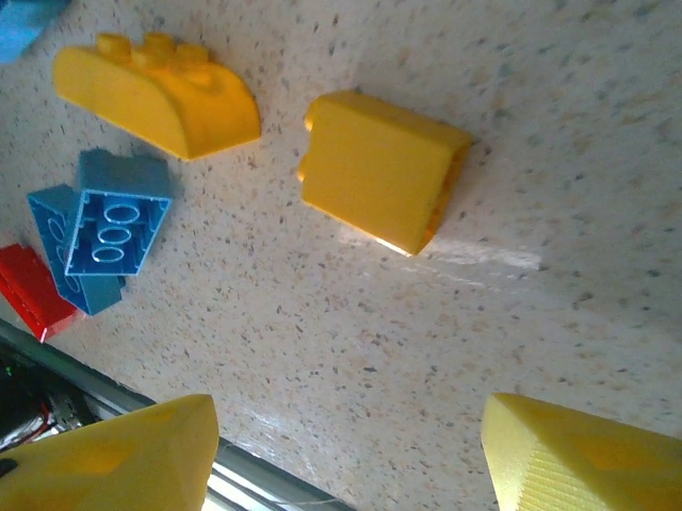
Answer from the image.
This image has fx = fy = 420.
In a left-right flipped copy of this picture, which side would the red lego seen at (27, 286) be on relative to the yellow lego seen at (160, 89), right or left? Right
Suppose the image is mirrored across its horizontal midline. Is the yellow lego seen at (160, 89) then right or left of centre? Left
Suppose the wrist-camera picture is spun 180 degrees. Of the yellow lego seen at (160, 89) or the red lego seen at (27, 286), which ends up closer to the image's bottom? The yellow lego
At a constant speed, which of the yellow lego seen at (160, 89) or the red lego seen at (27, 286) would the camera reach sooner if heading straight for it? The yellow lego
